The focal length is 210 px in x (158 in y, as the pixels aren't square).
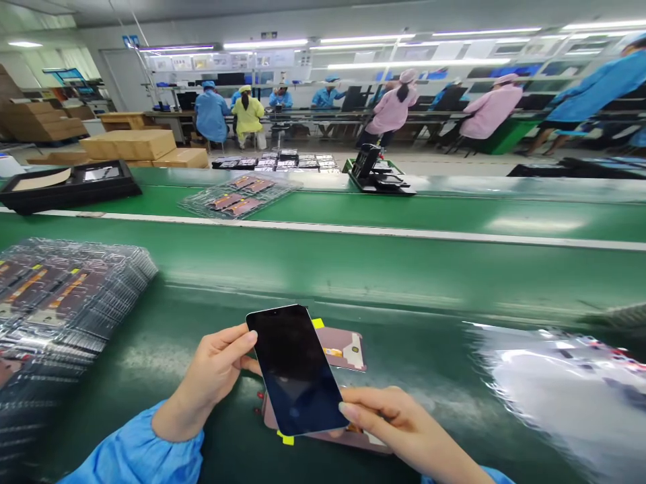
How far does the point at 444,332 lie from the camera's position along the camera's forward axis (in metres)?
0.48

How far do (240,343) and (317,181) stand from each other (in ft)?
3.16

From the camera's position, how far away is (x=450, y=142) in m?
4.71

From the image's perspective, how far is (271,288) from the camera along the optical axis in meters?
0.46

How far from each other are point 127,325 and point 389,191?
104.1cm

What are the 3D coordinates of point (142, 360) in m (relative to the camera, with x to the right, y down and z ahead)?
(-0.286, 0.264, 0.269)

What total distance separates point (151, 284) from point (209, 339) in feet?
0.95

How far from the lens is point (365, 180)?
3.929 feet

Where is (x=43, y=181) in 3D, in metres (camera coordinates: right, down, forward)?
(-1.024, -0.312, 0.499)

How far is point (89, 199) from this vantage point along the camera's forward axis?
564 millimetres

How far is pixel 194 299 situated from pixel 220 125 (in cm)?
393.0

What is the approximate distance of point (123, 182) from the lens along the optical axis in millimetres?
622

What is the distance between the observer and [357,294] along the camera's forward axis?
508 mm

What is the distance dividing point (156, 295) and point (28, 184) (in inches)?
33.91

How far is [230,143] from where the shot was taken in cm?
398.6

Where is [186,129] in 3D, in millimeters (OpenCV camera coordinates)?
(-2452, -2827, 3372)

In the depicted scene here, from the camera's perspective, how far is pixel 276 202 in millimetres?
795
